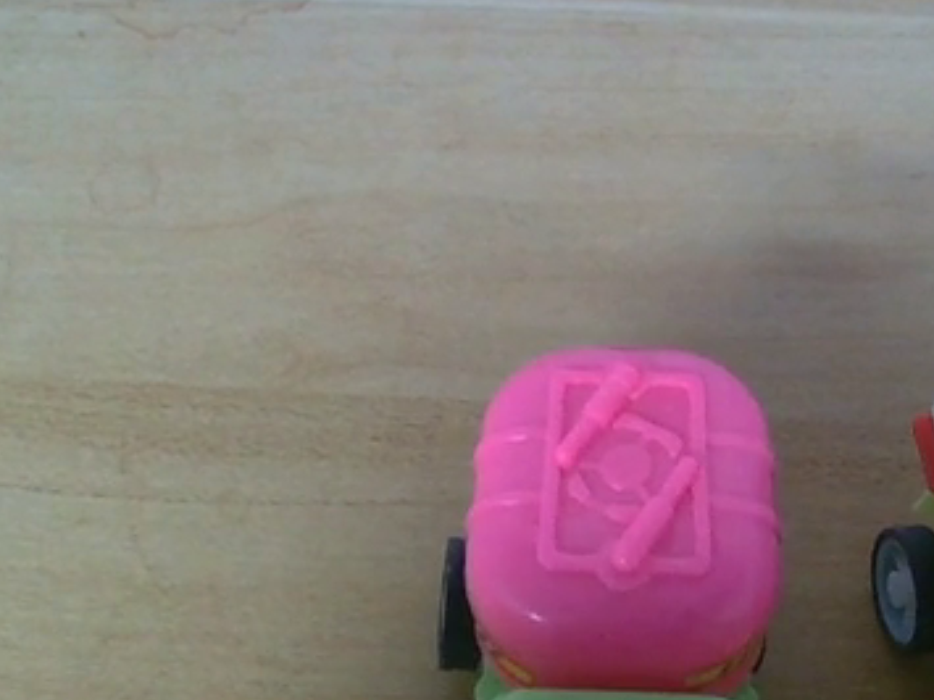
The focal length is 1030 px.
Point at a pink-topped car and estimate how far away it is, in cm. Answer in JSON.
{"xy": [616, 559], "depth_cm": 7.7}
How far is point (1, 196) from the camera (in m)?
0.14
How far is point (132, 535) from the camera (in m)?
0.11
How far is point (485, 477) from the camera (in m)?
0.08
